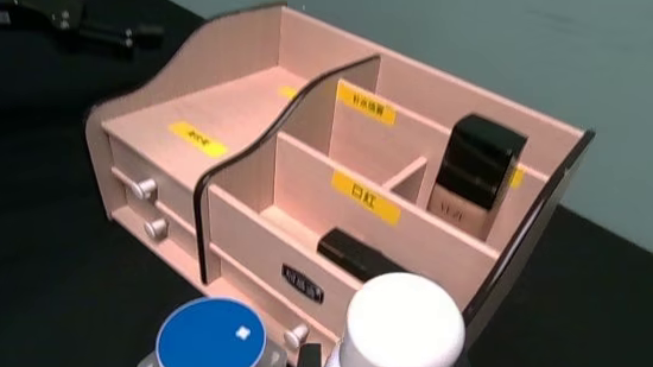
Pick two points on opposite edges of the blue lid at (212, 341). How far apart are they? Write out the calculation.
Actual size ~ 5.3 cm
Endpoints: (157, 341), (265, 341)
Apparent size = 265 - 157 = 108 px
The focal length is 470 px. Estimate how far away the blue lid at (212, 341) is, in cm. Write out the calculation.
Distance = focal length * actual size / apparent size = 470 * 5.3 / 108 = 23.1 cm
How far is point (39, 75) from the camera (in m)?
0.513
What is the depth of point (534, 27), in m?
0.436
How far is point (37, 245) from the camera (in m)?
0.331
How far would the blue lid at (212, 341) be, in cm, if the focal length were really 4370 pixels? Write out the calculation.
Distance = focal length * actual size / apparent size = 4370 * 5.3 / 108 = 214.5 cm
